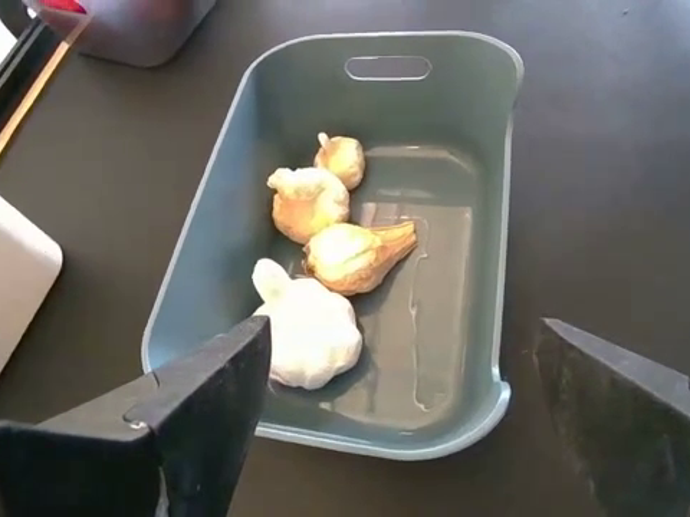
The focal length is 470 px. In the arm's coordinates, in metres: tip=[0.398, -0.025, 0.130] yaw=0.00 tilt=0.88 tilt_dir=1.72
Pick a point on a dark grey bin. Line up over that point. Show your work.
Dark grey bin: at (417, 402)
Where the gripper would land: (429, 436)
Offset right in the image ≈ -0.005 m
Offset up in the image ≈ 0.017 m
Image right, in the arm's axes = (cos(yaw), sin(yaw)) = (cos(0.00), sin(0.00)) = (1.000, 0.000)
Image up, in the arm's axes = (-sin(yaw), cos(yaw)) = (0.000, 1.000)
Move = offset right × image right + offset up × image up = -0.005 × (1.000, 0.000) + 0.017 × (0.000, 1.000) = (-0.005, 0.017) m
Target = tip + move = (0.398, -0.025) + (-0.005, 0.017) = (0.393, -0.008) m
Distance to move = √((-0.005)² + 0.017²) = 0.018 m
Already lined up (within 0.02 m)? 0.018 < 0.02, so yes
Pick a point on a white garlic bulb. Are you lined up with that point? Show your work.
White garlic bulb: at (341, 155)
Where the gripper would land: (429, 436)
Offset right in the image ≈ -0.040 m
Offset up in the image ≈ 0.160 m
Image right, in the arm's axes = (cos(yaw), sin(yaw)) = (cos(0.00), sin(0.00)) = (1.000, 0.000)
Image up, in the arm's axes = (-sin(yaw), cos(yaw)) = (0.000, 1.000)
Move = offset right × image right + offset up × image up = -0.040 × (1.000, 0.000) + 0.160 × (0.000, 1.000) = (-0.040, 0.160) m
Target = tip + move = (0.398, -0.025) + (-0.040, 0.160) = (0.358, 0.135) m
Distance to move = √((-0.040)² + 0.160²) = 0.165 m
Lined up (within 0.02 m)? 0.165 ≥ 0.02, so no
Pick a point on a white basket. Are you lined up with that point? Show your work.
White basket: at (5, 252)
Where the gripper would land: (429, 436)
Offset right in the image ≈ -0.237 m
Offset up in the image ≈ 0.102 m
Image right, in the arm's axes = (cos(yaw), sin(yaw)) = (cos(0.00), sin(0.00)) = (1.000, 0.000)
Image up, in the arm's axes = (-sin(yaw), cos(yaw)) = (0.000, 1.000)
Move = offset right × image right + offset up × image up = -0.237 × (1.000, 0.000) + 0.102 × (0.000, 1.000) = (-0.237, 0.102) m
Target = tip + move = (0.398, -0.025) + (-0.237, 0.102) = (0.161, 0.077) m
Distance to move = √((-0.237)² + 0.102²) = 0.258 m
Lined up (within 0.02 m)? 0.258 ≥ 0.02, so no
